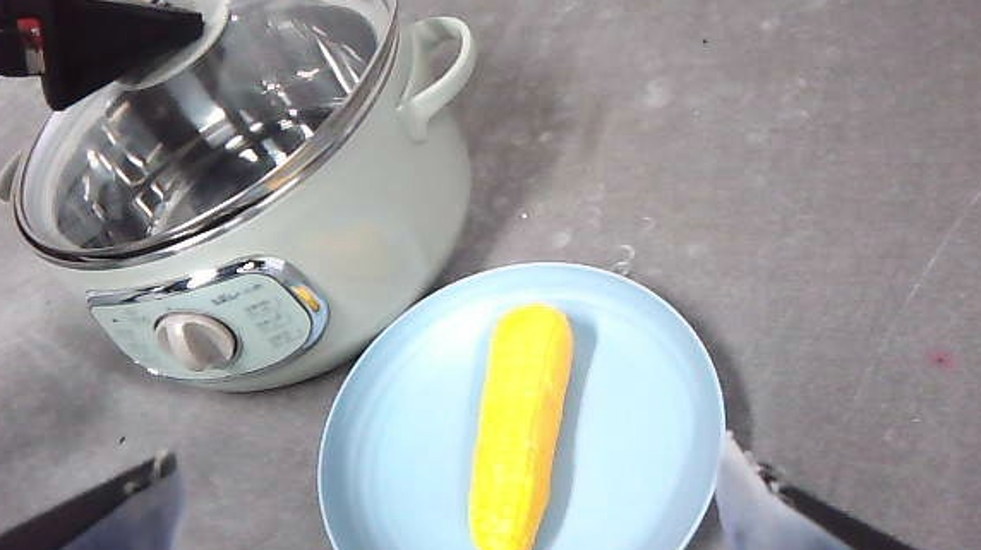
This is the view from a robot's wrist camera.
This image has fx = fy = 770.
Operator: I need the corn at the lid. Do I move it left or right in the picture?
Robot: left
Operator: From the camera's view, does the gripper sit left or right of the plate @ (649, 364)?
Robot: left
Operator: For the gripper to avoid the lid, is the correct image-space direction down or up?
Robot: down
